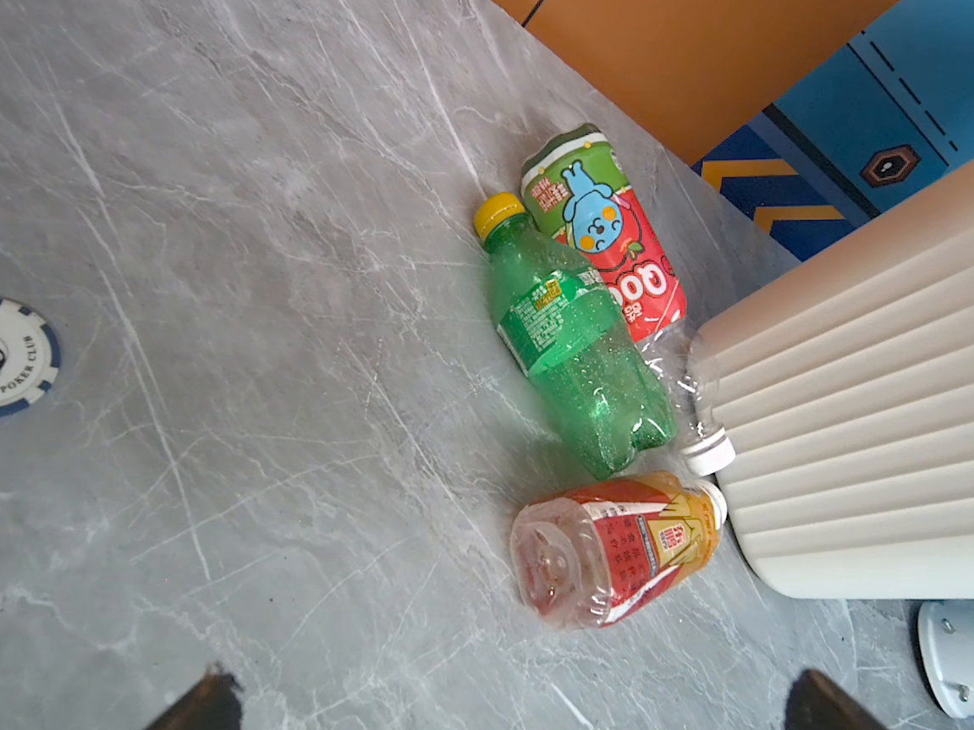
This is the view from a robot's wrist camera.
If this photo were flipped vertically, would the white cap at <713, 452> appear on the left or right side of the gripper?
right

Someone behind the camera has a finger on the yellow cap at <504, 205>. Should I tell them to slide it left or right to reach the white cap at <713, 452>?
right

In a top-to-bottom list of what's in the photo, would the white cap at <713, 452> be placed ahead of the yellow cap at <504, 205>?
no

